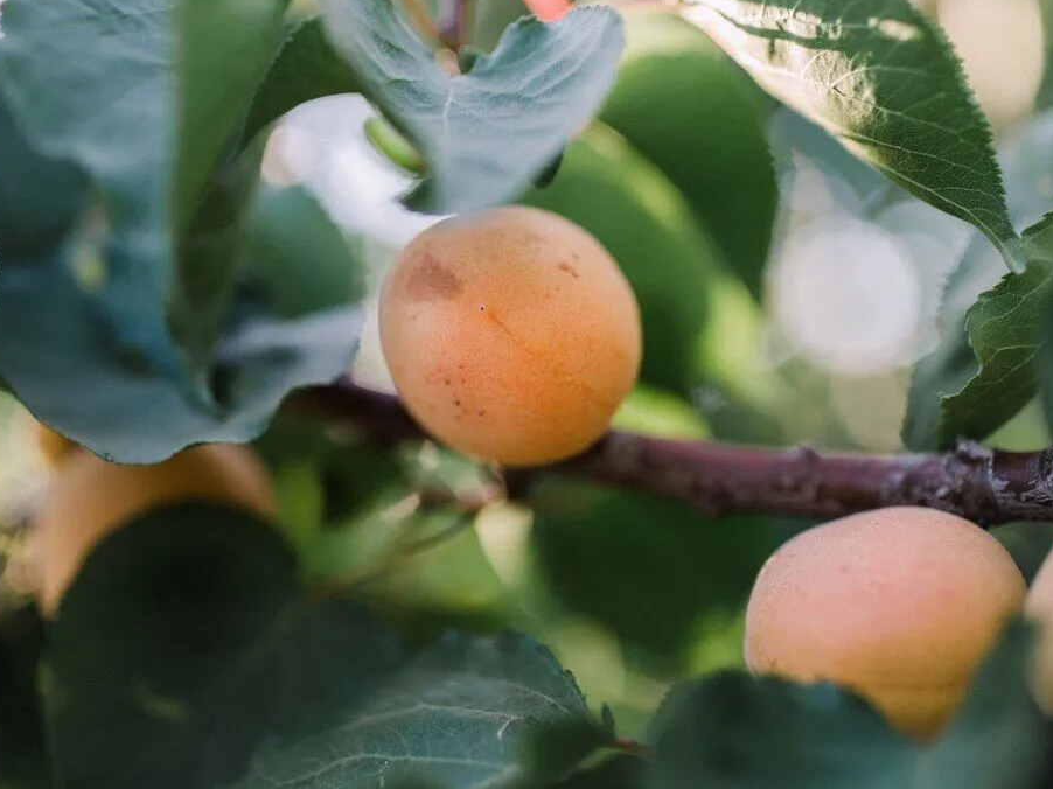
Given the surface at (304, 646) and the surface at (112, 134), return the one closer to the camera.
the surface at (112, 134)

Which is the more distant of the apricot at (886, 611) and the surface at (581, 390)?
the surface at (581, 390)

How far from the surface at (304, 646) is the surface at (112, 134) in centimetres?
12.2 cm

